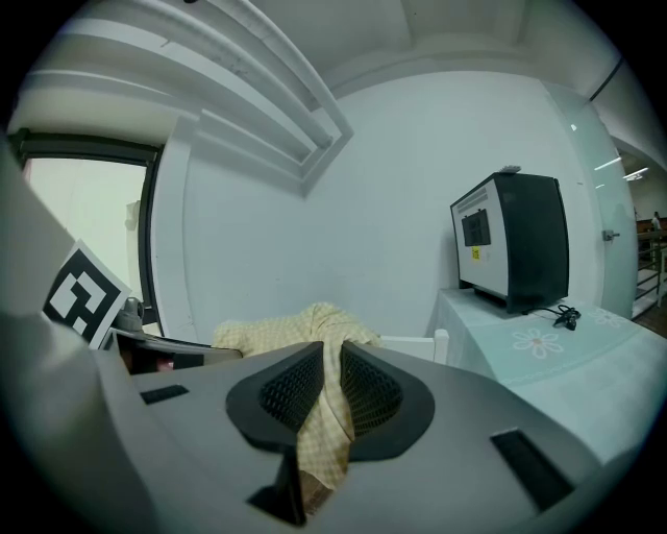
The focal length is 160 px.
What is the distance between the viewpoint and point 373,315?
1.104 metres

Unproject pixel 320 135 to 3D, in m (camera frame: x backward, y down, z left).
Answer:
(-1.056, -1.057, 0.104)

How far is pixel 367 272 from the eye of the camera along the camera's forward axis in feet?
3.639

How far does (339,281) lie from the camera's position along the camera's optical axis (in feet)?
3.974

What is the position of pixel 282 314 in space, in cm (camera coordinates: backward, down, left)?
(-97.6, 31.4, 32.7)

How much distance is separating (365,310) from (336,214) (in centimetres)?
76.2

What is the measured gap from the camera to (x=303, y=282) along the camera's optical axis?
3.932 feet

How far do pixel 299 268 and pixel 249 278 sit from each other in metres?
0.432

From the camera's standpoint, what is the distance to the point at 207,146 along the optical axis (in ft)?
1.941

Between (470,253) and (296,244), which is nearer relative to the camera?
(470,253)

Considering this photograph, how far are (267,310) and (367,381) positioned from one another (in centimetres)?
91.8

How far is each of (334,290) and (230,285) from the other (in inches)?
29.44

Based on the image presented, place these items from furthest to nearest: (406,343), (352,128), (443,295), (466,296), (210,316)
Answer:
(352,128)
(443,295)
(466,296)
(210,316)
(406,343)

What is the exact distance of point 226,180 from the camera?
708mm

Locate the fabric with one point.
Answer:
[325, 402]

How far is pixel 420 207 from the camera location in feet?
2.995

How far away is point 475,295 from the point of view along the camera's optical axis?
63.3cm
